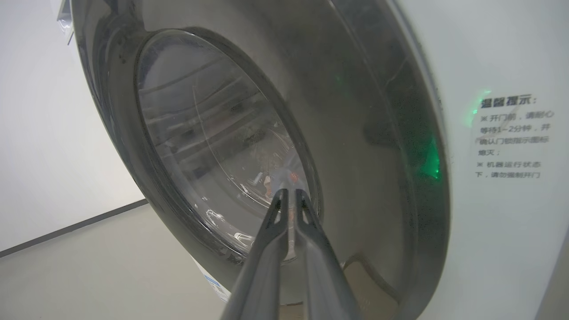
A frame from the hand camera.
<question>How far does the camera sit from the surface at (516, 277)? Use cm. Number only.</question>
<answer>12.2</answer>
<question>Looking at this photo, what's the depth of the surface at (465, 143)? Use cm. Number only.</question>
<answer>11.0</answer>
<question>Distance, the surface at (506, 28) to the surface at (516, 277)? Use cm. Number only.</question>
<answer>13.9</answer>
